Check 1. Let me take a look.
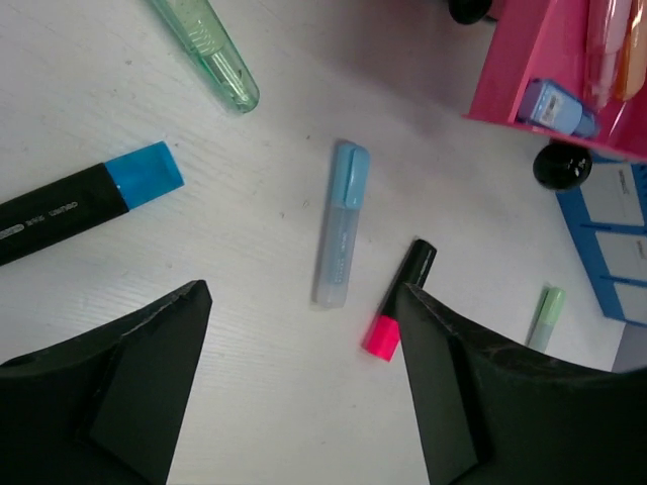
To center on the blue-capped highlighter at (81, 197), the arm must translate left.
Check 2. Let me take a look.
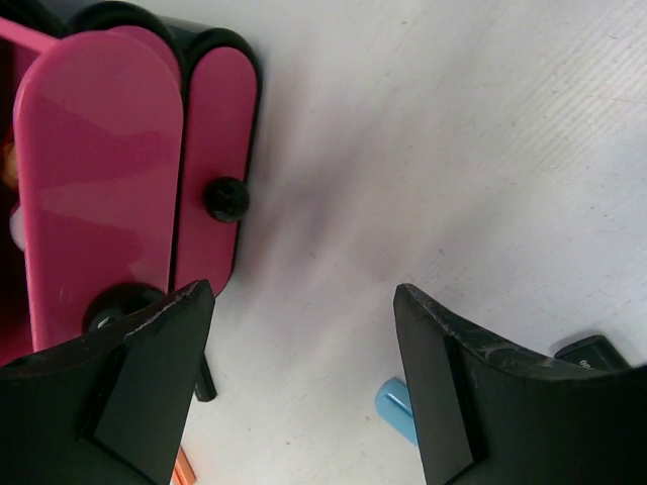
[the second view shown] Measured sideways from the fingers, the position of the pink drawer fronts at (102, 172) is 87 mm left.
